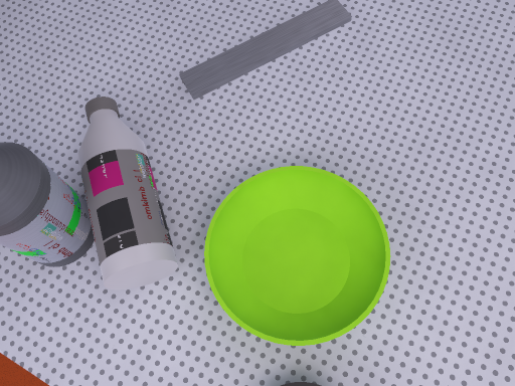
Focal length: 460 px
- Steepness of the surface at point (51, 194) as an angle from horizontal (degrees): 90
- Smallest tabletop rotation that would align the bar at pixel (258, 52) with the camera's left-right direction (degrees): 29
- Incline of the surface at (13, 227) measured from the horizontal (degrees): 90
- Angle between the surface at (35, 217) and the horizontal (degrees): 89
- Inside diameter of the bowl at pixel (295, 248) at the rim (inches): 6
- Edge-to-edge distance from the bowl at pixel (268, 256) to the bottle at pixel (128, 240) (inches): 1
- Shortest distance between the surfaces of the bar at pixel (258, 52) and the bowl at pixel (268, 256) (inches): 5
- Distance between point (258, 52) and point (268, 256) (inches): 9
